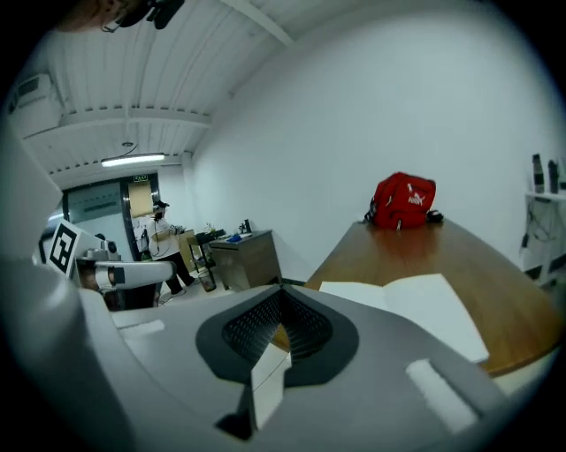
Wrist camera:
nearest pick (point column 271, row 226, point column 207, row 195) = point column 271, row 226
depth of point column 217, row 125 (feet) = 5.9
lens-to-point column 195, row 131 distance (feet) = 6.7
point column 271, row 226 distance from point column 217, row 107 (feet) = 7.3
